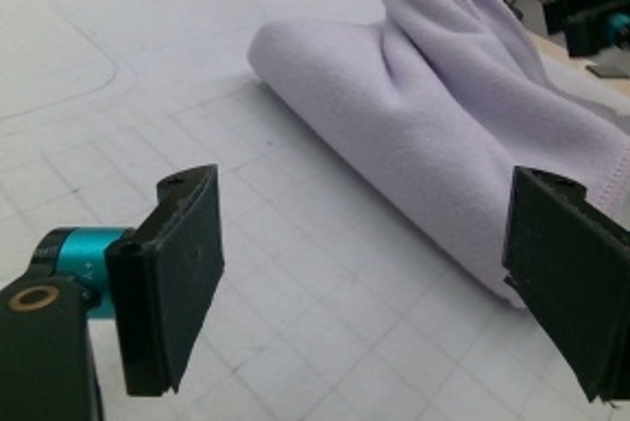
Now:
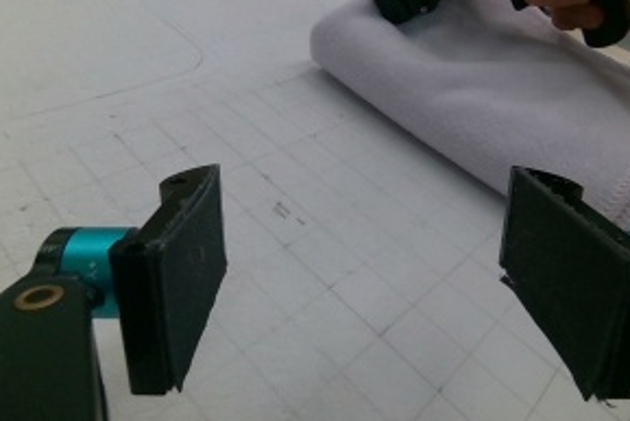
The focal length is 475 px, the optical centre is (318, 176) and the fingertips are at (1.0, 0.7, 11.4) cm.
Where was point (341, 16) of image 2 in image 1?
[287, 21]
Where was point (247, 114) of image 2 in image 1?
[160, 144]
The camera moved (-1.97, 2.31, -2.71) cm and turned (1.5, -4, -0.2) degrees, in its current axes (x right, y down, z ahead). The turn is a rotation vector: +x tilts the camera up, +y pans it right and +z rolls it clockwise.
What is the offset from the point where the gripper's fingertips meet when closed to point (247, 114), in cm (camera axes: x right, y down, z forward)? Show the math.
Same point in image 1: (160, 144)
Lens distortion: small
Without the rotation = (160, 144) rotated by (-1.5, 4, 0.2) degrees = (196, 157)
Shift in x = 196 - 247 = -51 px
Pixels from centre = 196 - 318 = -122 px
Depth = (focal length * move right - pixels from centre * move ahead) / shift = (475 * (-1.97) - (-122) * (-2.71)) / (-51) = (-935.75 - 330.62) / (-51) = -1266.37 / (-51) = 24.8 cm
Right of the camera = (x - centre x) * depth / focal length = (247 - 318) * 24.8 / 475 = -3.7 cm
Down from the camera = (y - centre y) * depth / focal length = (114 - 176) * 24.8 / 475 = -3.2 cm
From the fingertips = (right, down, depth) - fingertips = (-3.7, -3.2, 24.8) - (1.0, 0.7, 11.4) = (-4.7, -3.9, 13.4) cm
Would closing now pinch that exact spot? no
